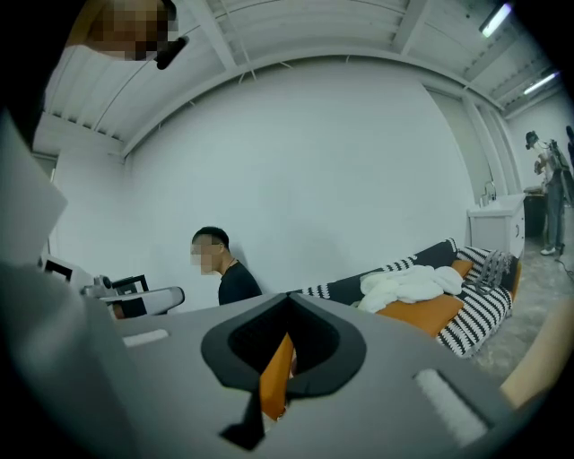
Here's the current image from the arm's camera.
If I'm looking through this camera, how far away is pixel (221, 152), in millimeters? Format: JSON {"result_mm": 956}
Between pixel (242, 227) and pixel (235, 259), which is at greater depth? Format: JSON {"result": "pixel (242, 227)"}
Is pixel (337, 118) less than 2000 millimetres from the camera? Format: JSON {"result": true}
Give the depth of pixel (265, 125) relative to the camera. (Unit: millimeters) Format: JSON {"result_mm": 910}
